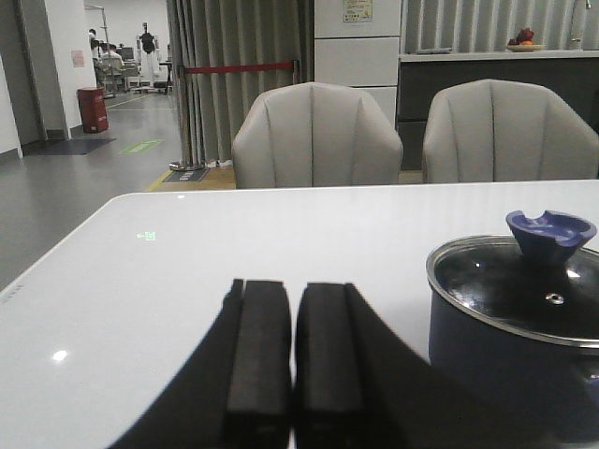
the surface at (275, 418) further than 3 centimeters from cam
yep
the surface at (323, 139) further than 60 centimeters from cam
yep
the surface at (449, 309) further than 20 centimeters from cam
yep
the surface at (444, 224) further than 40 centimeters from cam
yep
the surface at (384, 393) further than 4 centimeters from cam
yep
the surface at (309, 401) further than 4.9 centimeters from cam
yep
